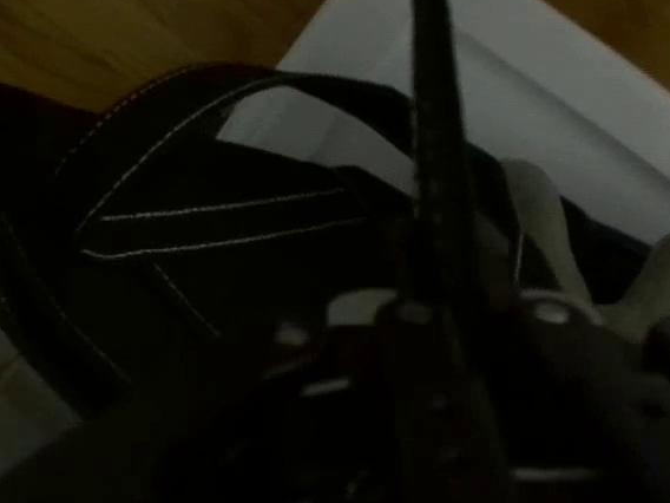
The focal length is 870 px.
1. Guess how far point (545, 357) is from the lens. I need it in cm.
About 12.0cm.
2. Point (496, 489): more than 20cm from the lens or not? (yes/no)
No.
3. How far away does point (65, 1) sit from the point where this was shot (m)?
About 0.729m.
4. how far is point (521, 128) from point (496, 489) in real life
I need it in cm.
About 58.3cm.
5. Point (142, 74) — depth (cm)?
About 74.4cm.
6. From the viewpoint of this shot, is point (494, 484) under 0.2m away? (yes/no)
Yes.
